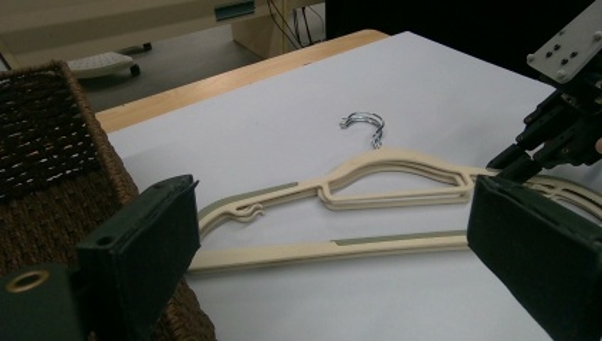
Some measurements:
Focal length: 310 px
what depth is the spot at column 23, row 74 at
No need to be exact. 0.26m
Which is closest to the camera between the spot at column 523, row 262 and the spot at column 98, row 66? the spot at column 523, row 262
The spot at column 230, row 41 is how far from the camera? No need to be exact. 2.09m
